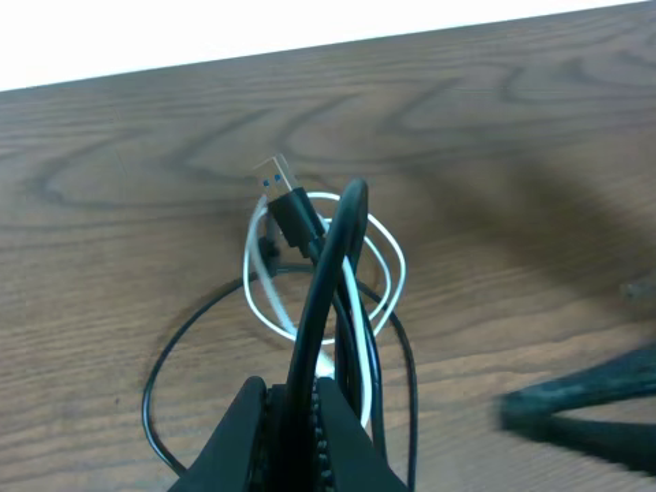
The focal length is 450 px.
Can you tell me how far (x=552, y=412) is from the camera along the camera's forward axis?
0.161 m

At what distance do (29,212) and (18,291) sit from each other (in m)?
0.064

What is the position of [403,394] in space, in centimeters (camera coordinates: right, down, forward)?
(5.6, 11.1, 33.7)

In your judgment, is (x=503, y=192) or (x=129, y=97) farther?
(x=503, y=192)

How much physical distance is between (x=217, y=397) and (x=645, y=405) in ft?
1.027

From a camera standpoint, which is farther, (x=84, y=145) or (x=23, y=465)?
(x=84, y=145)

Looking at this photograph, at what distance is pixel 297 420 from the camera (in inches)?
3.25

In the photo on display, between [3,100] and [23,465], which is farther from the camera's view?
[3,100]

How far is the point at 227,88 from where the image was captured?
1.322 ft

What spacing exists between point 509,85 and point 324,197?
0.792 ft

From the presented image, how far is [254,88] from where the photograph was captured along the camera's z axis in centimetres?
40.8

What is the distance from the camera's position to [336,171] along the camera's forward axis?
0.394 metres

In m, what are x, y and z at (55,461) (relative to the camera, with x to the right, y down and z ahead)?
(-0.179, 0.142, 0.275)

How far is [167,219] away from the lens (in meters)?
0.348

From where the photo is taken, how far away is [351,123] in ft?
1.360

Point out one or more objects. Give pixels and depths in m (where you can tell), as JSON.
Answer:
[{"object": "black plug", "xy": [289, 207], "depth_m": 0.159}, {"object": "white cable", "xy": [279, 310]}]

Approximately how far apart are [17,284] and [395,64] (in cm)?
39.0

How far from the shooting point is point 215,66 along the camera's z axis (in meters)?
0.409
